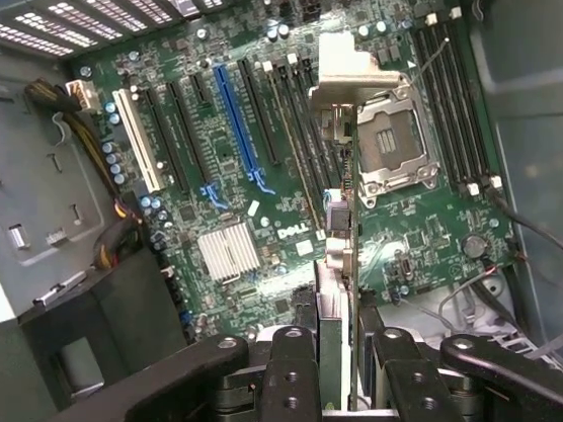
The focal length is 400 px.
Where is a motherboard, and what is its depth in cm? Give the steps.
Location: (208, 124)
Endpoints: (139, 203), (480, 92)
Apparent size = √((480 − 139)² + (203 − 92)²) = 359 px
Real size ≈ 30.4 cm
Distance = focal length × real size / apparent size = 400 × 30.4 / 359 = 33.9 cm
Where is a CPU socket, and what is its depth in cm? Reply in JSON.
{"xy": [397, 148], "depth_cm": 34.1}
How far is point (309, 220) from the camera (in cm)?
34.9
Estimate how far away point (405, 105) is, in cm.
33.5
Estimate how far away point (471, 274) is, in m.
0.363
